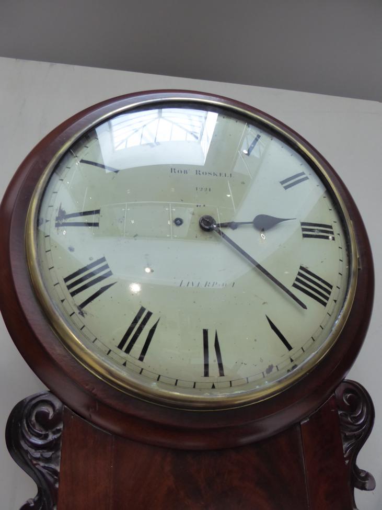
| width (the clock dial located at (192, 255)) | 31.6 cm |
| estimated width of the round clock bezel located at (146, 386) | 29.3 cm |
